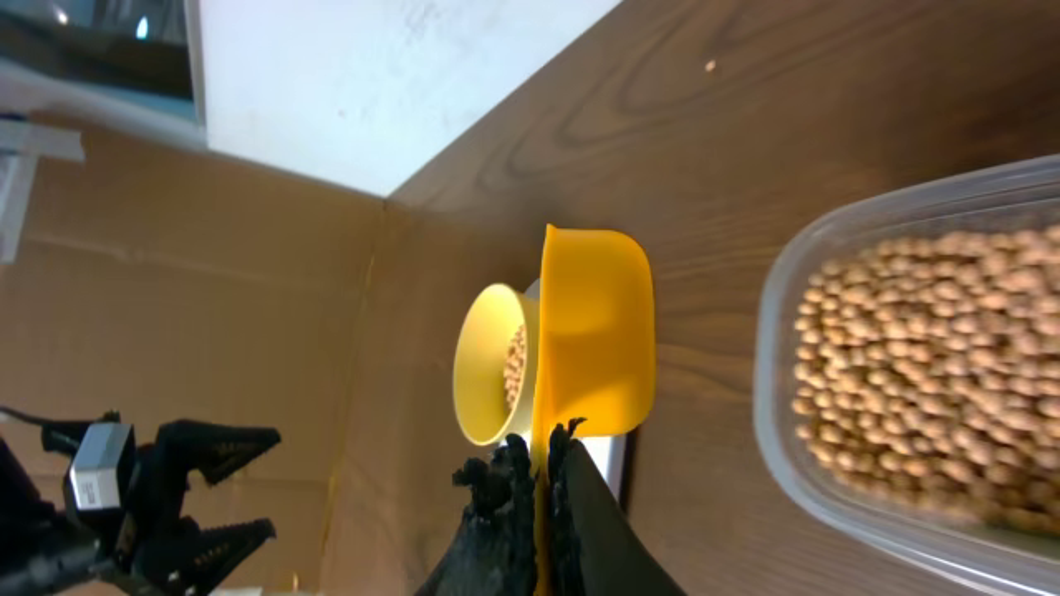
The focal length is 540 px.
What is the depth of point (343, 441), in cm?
109.0
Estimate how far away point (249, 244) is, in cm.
104.2
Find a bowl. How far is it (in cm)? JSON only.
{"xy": [502, 312], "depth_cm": 43.3}
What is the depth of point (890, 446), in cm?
18.9
